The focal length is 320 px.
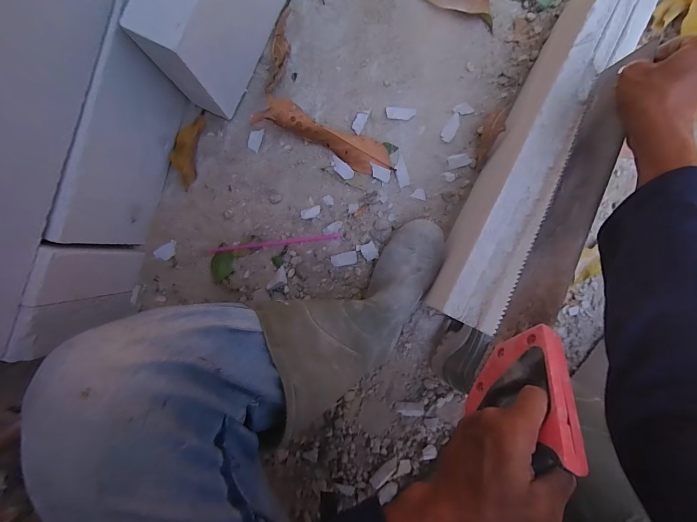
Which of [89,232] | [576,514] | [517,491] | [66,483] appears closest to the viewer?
[66,483]

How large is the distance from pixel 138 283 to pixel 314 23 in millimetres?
573

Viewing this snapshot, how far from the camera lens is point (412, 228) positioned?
53.2cm

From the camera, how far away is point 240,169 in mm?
603

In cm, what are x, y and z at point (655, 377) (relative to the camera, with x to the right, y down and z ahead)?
(21.6, 8.2, 22.6)

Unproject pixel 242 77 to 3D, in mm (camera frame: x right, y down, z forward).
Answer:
(-187, -325, 568)

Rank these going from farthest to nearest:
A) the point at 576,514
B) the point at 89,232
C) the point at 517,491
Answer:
the point at 89,232, the point at 576,514, the point at 517,491

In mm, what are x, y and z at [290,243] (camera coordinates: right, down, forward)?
(-107, -32, 596)

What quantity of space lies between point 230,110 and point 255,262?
0.906ft

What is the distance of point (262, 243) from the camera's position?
1.964 feet

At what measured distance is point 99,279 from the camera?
49.0 cm

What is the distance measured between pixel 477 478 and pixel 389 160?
19.27 inches

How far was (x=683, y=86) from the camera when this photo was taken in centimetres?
28.5

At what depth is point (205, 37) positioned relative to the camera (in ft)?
1.430

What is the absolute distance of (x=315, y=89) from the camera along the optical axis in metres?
0.592

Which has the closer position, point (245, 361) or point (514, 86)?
point (245, 361)

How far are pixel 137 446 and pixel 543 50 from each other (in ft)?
2.681

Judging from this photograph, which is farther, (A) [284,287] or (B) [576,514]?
(A) [284,287]

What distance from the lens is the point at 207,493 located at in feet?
0.766

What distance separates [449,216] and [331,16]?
17.10 inches

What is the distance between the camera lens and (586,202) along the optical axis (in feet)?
1.110

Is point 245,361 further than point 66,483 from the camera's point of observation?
Yes

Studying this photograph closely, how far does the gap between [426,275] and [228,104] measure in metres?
0.450
